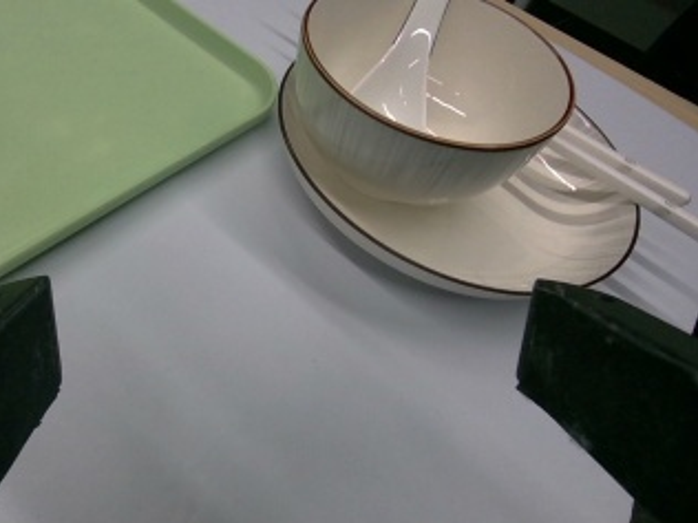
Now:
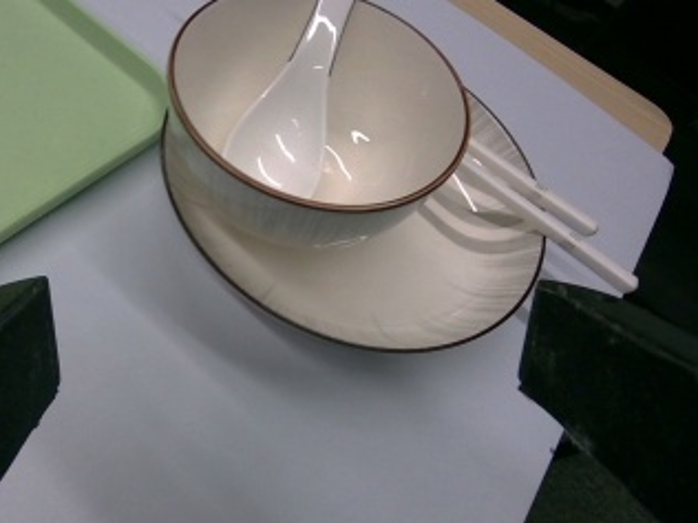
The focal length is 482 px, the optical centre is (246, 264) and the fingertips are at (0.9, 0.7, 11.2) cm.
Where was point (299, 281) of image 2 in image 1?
[407, 234]
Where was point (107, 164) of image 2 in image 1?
[221, 137]
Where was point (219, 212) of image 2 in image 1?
[340, 172]
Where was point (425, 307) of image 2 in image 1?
[521, 266]
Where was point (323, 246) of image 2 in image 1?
[437, 200]
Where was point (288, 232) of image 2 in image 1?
[414, 175]
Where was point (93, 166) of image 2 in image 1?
[210, 138]
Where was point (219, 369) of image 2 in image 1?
[334, 315]
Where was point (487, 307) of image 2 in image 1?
[581, 267]
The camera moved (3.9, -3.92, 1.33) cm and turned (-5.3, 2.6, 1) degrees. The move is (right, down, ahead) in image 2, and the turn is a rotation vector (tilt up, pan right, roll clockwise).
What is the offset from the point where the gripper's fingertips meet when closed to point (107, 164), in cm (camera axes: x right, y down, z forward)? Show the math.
In image 1: (221, 137)
Lens distortion: small
With the camera's turn undone = (221, 137) rotated by (5.3, -2.6, -1) degrees = (195, 88)
Parallax in x = 195 - 107 = 88 px
Pixels from centre = 195 - 246 = -51 px
Depth = (focal length * move right - pixels from centre * move ahead) / parallax = (482 * 3.9 - (-51) * 1.33) / 88 = (1879.8 - (-67.83)) / 88 = 1947.63 / 88 = 22.1 cm
Right of the camera = (x - centre x) * depth / focal length = (107 - 246) * 22.1 / 482 = -6.4 cm
Down from the camera = (y - centre y) * depth / focal length = (164 - 264) * 22.1 / 482 = -4.6 cm
From the fingertips = (right, down, depth) - fingertips = (-6.4, -4.6, 22.1) - (0.9, 0.7, 11.2) = (-7.3, -5.3, 10.9) cm
Between the fingers? no
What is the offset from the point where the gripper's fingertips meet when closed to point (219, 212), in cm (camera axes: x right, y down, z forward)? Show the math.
In image 1: (340, 172)
Lens distortion: small
With the camera's turn undone = (340, 172) rotated by (5.3, -2.6, -1) degrees = (317, 124)
Parallax in x = 317 - 219 = 98 px
Pixels from centre = 317 - 246 = 71 px
Depth = (focal length * move right - pixels from centre * move ahead) / parallax = (482 * 3.9 - 71 * 1.33) / 98 = (1879.8 - 94.43) / 98 = 1785.37 / 98 = 18.2 cm
Right of the camera = (x - centre x) * depth / focal length = (219 - 246) * 18.2 / 482 = -1.0 cm
Down from the camera = (y - centre y) * depth / focal length = (212 - 264) * 18.2 / 482 = -2.0 cm
From the fingertips = (right, down, depth) - fingertips = (-1.0, -2.0, 18.2) - (0.9, 0.7, 11.2) = (-1.9, -2.7, 7.0) cm
Between the fingers? no
